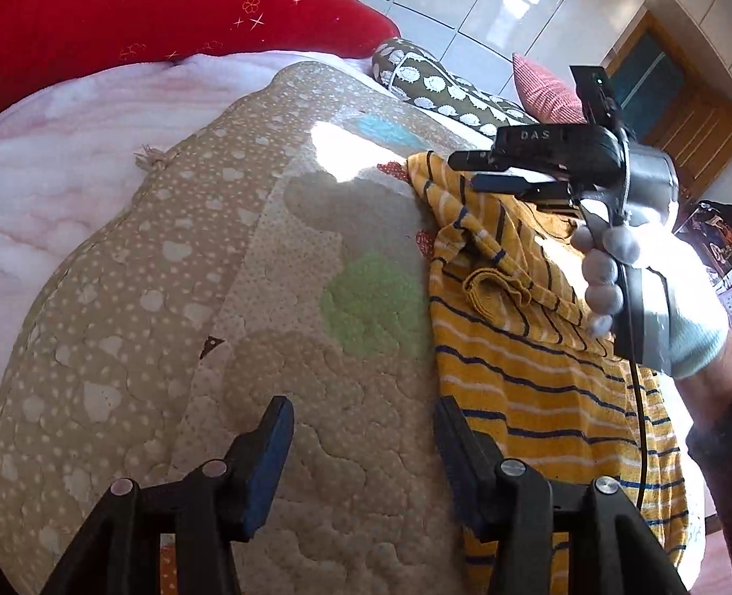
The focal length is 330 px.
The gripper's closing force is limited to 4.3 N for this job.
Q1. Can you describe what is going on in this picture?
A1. A bed is seen from a gripper's camera, with the gripper's two dark jaws at the bottom edge. Bedding and a piece of striped clothing are spread out on it, and cushions lie toward the back. On the right, a gloved hand holds a second black gripper over the clothing.

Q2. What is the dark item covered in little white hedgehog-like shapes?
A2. It looks like a pillow or cushion.

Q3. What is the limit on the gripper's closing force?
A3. 4.3 N

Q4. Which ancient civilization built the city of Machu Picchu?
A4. The Inca

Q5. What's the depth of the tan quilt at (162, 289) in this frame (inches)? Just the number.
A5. 5.8

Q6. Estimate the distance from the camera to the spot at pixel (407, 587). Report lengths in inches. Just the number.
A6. 4.2

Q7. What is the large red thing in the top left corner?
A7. A red cushion or pillow

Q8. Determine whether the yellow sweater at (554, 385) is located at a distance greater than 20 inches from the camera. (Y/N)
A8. N

